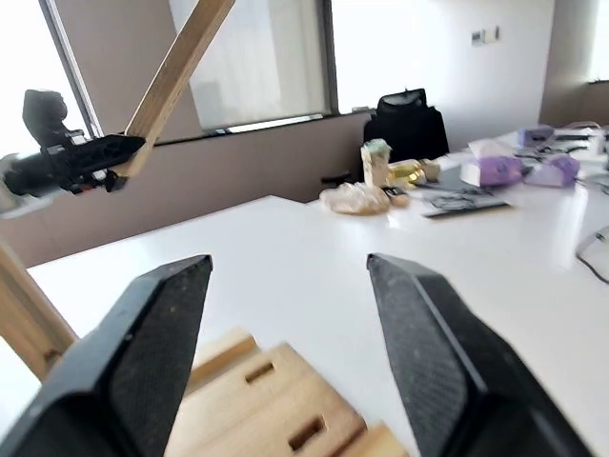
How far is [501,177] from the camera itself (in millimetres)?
805

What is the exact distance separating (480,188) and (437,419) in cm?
90.8

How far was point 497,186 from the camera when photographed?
840 mm

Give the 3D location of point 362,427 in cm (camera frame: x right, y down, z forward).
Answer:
(5.0, 17.1, 24.0)

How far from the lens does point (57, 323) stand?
208 mm

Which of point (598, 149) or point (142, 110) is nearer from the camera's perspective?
point (142, 110)

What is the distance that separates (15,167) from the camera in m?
0.279

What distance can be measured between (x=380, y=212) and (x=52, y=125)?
2.241 feet

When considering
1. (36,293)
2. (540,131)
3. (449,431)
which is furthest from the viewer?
(540,131)

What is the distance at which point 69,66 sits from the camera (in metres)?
1.114

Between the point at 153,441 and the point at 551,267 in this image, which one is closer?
the point at 153,441

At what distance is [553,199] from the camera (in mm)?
732

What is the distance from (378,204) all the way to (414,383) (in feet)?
2.446

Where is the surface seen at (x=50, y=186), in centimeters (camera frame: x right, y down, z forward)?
(-26.5, -4.4, 29.8)

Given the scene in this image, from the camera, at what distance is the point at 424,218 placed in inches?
28.21

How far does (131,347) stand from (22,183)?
34.1 centimetres

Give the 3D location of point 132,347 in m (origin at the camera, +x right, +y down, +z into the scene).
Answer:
(-0.036, 0.025, 0.058)

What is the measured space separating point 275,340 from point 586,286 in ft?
1.465

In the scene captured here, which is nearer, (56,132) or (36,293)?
(36,293)

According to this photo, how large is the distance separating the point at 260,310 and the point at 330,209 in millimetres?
476

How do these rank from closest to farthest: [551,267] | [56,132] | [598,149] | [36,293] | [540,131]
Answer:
[36,293] → [56,132] → [551,267] → [598,149] → [540,131]

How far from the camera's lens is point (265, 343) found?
376 mm

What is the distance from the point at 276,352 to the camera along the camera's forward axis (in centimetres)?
32.8
